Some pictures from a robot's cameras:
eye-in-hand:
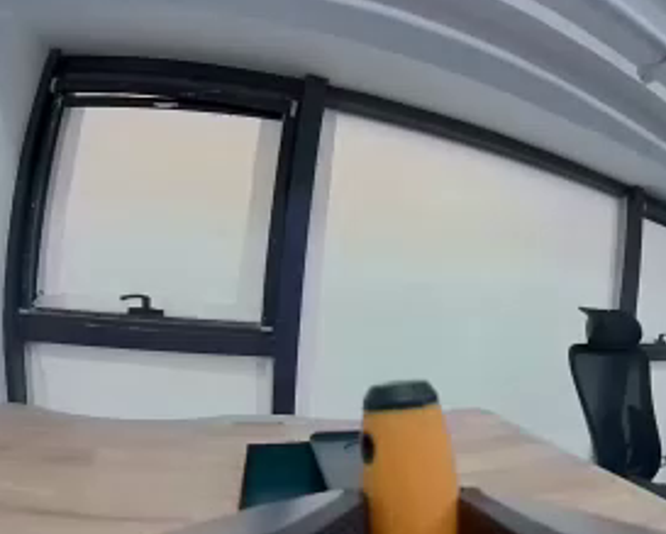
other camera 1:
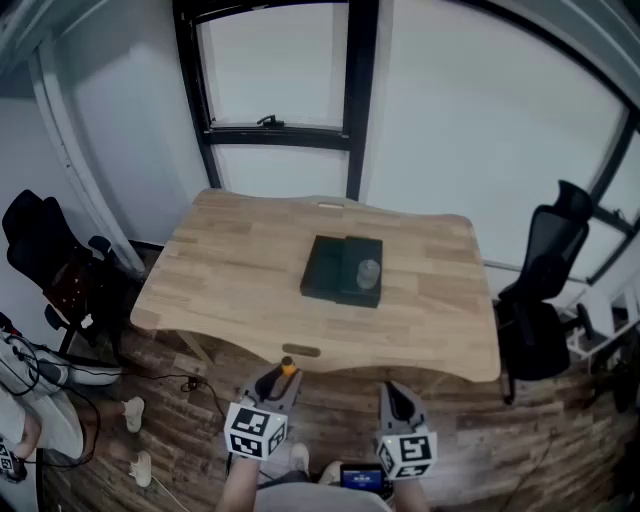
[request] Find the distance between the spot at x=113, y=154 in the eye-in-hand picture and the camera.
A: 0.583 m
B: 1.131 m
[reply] B
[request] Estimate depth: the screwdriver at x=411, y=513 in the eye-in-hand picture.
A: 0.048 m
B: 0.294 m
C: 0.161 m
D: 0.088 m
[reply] D
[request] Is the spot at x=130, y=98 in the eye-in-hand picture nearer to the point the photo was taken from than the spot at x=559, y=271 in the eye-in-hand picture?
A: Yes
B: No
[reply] A
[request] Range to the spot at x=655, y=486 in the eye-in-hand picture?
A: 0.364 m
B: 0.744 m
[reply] B
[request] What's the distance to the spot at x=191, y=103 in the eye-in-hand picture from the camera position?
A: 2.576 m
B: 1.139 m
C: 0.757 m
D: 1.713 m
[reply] B
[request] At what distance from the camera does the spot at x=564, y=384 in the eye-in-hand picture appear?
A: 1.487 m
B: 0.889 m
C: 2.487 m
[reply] A
